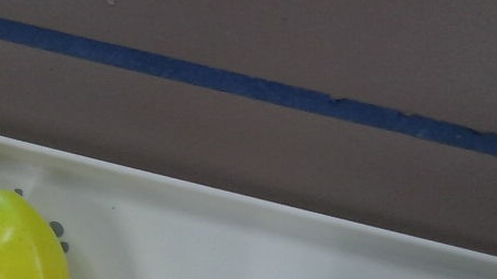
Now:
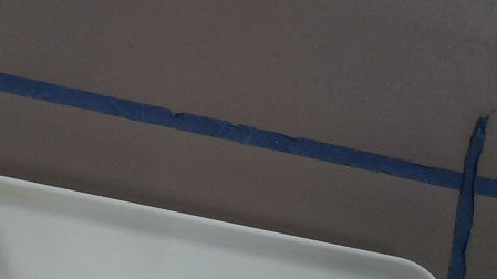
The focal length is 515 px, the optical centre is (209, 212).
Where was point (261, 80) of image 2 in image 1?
[441, 60]
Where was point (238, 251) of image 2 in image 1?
[410, 270]
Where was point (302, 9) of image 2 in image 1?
out of view
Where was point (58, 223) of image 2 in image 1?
[194, 225]
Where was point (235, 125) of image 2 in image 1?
[407, 115]
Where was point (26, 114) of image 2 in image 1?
[160, 97]
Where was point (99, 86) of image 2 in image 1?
[244, 66]
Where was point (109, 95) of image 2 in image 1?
[256, 77]
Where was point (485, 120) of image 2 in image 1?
out of view
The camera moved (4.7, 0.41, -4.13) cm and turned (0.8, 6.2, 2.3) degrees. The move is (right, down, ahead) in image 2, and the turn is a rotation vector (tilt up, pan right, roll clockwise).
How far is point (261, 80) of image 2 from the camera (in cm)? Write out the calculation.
Same point in image 1: (441, 60)
Lens distortion: small
Corrected for the turn = (441, 60) rotated by (-0.8, -6.2, -2.3) degrees = (370, 66)
Parallax in x = 370 - 261 = 109 px
Pixels from centre = 370 - 209 = 161 px
Depth = (focal length * move right - pixels from centre * move ahead) / parallax = (515 * 4.7 - 161 * (-4.13)) / 109 = (2420.5 - (-664.93)) / 109 = 3085.43 / 109 = 28.3 cm
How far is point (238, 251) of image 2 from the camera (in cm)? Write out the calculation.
Same point in image 1: (410, 270)
Lens distortion: small
Corrected for the turn = (410, 270) rotated by (-0.8, -6.2, -2.3) degrees = (351, 268)
Parallax in x = 351 - 238 = 113 px
Pixels from centre = 351 - 209 = 142 px
Depth = (focal length * move right - pixels from centre * move ahead) / parallax = (515 * 4.7 - 142 * (-4.13)) / 113 = (2420.5 - (-586.46)) / 113 = 3006.96 / 113 = 26.6 cm
